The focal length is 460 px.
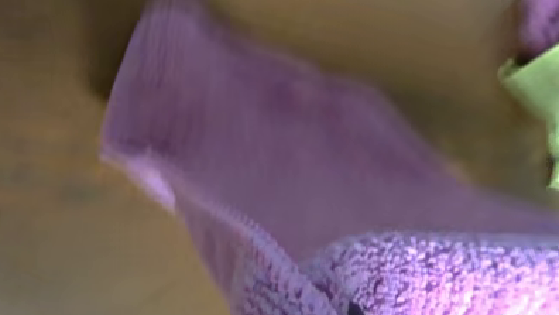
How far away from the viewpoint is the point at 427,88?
15.03 inches

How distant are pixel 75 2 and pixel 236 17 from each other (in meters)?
0.088

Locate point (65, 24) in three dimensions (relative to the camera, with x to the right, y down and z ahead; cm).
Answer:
(-10.1, -6.3, 22.9)

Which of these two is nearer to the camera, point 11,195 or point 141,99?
point 11,195

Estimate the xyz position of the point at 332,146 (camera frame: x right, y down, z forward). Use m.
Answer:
(0.036, -0.008, 0.309)

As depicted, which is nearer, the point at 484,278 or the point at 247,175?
the point at 484,278

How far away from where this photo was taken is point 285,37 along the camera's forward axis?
11.83 inches

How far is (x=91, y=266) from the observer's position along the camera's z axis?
229 millimetres

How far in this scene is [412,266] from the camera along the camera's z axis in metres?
0.120

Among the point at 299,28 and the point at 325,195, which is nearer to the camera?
the point at 325,195

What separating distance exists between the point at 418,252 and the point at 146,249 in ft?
0.541

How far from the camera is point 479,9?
0.434m

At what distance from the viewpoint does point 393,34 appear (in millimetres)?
360

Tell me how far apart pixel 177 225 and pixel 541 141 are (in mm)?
430

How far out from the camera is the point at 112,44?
24.0 centimetres

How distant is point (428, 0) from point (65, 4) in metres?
0.288

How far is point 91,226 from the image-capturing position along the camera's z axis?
0.755ft
